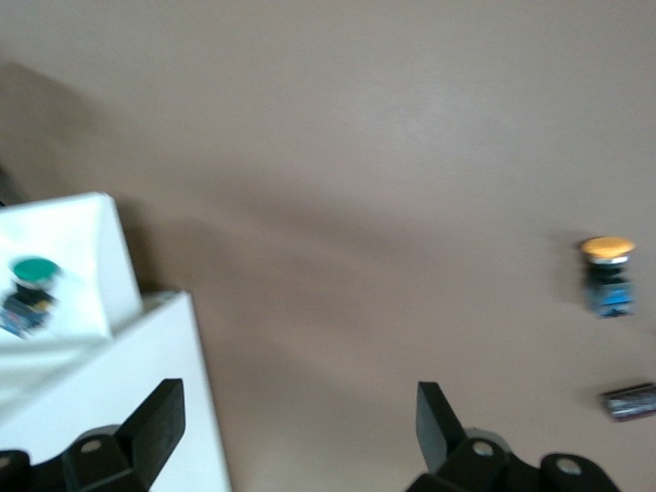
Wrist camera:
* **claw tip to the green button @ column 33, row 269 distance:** 37.3 cm
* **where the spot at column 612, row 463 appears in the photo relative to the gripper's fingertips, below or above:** below
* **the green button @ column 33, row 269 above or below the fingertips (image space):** above
